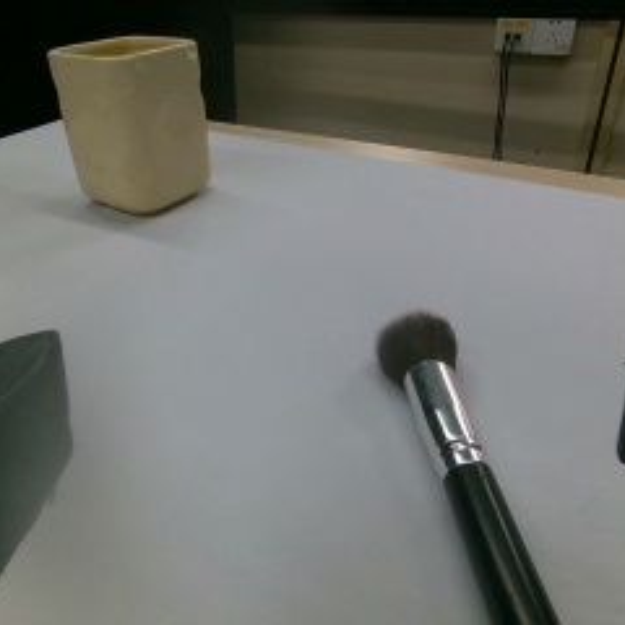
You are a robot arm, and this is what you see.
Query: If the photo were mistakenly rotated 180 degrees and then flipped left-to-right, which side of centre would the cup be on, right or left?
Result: left
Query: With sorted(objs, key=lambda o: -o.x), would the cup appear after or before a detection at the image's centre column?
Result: after
